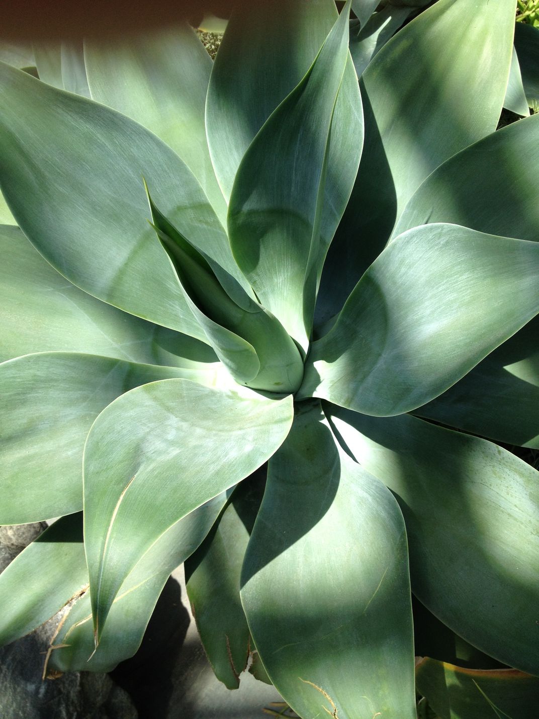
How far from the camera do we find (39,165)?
2.21 feet

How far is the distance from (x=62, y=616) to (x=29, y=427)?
1.87ft

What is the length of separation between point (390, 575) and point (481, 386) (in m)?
0.29

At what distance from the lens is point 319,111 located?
638 mm

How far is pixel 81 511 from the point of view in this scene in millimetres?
763

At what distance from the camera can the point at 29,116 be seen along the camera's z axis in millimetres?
649

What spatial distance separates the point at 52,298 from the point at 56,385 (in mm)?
176

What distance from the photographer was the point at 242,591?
2.10 feet

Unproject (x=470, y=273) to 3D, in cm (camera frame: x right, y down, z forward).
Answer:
(20, -8, 54)

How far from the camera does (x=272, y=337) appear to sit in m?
0.70

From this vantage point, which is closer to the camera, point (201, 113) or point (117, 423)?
point (117, 423)

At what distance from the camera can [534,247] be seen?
50cm

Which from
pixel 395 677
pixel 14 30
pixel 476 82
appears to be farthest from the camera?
pixel 14 30

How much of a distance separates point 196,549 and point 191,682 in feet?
1.78

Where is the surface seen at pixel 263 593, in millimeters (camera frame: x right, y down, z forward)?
(-7, 269, 639)

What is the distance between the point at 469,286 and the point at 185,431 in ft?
1.12

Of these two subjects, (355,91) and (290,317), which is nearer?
(355,91)

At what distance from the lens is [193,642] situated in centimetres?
117

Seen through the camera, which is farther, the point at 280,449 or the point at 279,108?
the point at 280,449

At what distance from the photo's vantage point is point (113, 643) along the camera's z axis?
74 cm

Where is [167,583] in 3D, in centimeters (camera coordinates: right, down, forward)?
(-23, 50, 124)

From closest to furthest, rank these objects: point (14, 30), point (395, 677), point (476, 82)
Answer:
point (395, 677)
point (476, 82)
point (14, 30)

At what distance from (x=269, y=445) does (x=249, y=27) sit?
57 centimetres
